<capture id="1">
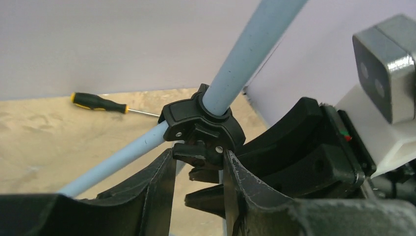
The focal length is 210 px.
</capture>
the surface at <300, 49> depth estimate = 23.4 inches.
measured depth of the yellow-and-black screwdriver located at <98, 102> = 16.0 inches.
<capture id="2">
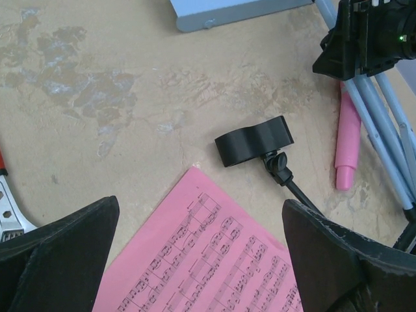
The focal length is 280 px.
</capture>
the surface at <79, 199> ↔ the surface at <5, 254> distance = 9.8 inches.
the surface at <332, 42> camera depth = 15.4 inches.
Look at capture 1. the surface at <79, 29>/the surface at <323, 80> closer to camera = The surface at <79, 29>.
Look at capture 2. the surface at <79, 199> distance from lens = 12.1 inches.
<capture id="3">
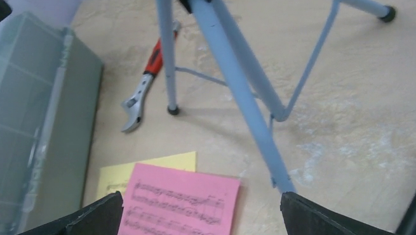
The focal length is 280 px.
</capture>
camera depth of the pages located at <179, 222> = 15.6 inches.
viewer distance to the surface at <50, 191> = 17.4 inches.
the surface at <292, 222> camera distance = 5.0 inches.
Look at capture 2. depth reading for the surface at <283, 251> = 14.8 inches.
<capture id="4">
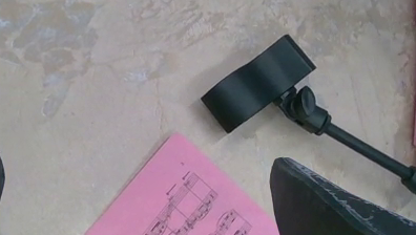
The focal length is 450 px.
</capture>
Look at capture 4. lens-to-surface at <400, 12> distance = 21.0 inches.
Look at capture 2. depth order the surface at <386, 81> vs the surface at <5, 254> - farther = The surface at <386, 81>.
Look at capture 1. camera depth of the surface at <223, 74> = 5.0 inches.
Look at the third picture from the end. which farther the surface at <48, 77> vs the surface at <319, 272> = The surface at <48, 77>.
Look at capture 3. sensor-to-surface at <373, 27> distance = 14.8 inches.
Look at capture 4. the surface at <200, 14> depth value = 17.4 inches.
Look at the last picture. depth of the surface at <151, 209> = 14.6 inches.
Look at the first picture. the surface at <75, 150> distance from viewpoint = 14.0 inches.
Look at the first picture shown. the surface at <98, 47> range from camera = 14.8 inches.
